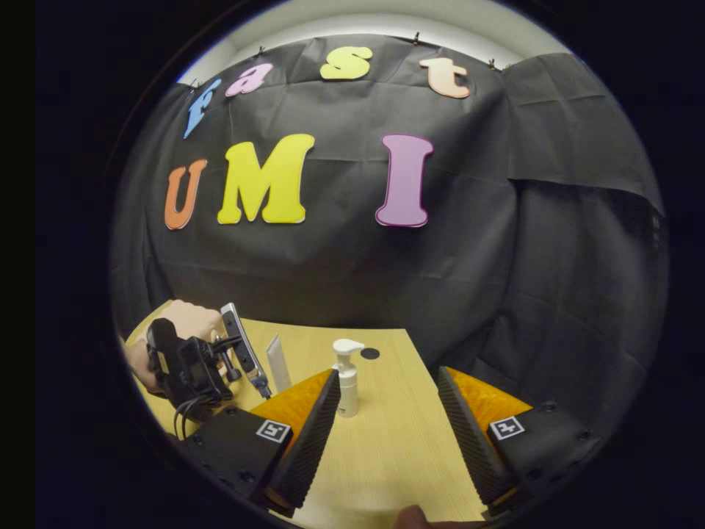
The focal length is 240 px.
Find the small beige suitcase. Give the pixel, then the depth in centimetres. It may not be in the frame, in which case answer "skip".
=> skip
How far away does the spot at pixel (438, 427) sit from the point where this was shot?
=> Looks like 36.2 cm.
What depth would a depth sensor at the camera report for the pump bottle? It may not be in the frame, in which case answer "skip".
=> I'd say 37.5 cm.
